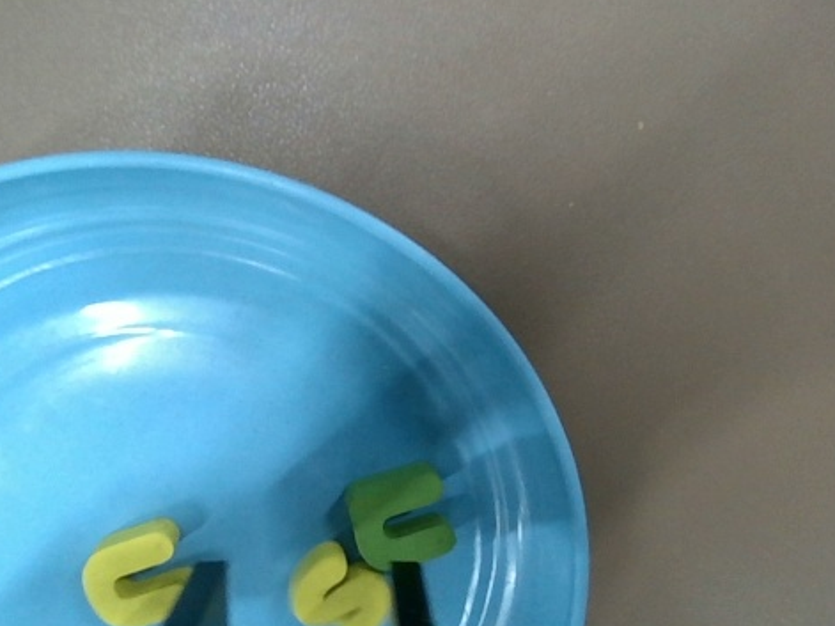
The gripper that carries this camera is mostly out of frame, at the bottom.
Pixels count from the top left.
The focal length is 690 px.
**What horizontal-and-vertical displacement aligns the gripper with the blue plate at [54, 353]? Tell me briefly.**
I'd say 2.3 inches left and 2.3 inches up.

